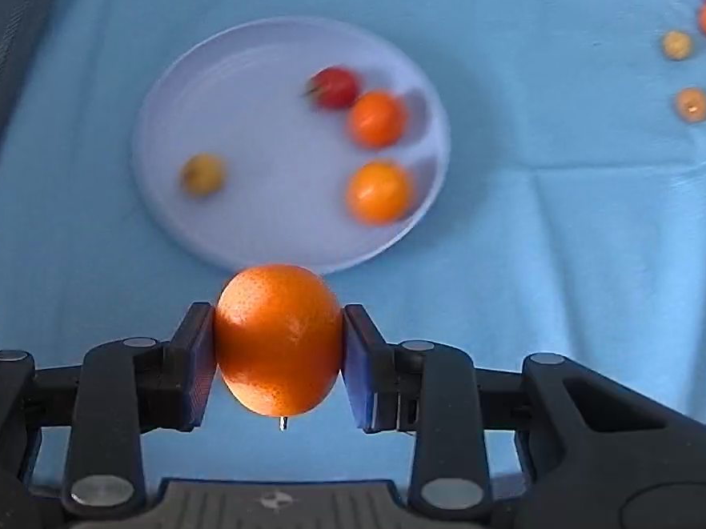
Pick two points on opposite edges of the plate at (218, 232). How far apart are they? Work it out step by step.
Real span ≈ 20.3 cm
Edges: (132, 137), (450, 151)
Span in the image = √((450 − 132)² + (151 − 137)²) = 318 px
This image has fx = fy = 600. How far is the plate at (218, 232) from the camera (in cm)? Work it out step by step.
Depth = focal length × real span / span in the image = 600 × 20.3 / 318 = 38.3 cm
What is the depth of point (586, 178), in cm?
37.9
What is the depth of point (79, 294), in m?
0.346
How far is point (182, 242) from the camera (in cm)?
36.4
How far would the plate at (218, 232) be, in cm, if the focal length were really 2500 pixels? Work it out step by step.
Depth = focal length × real span / span in the image = 2500 × 20.3 / 318 = 159.6 cm
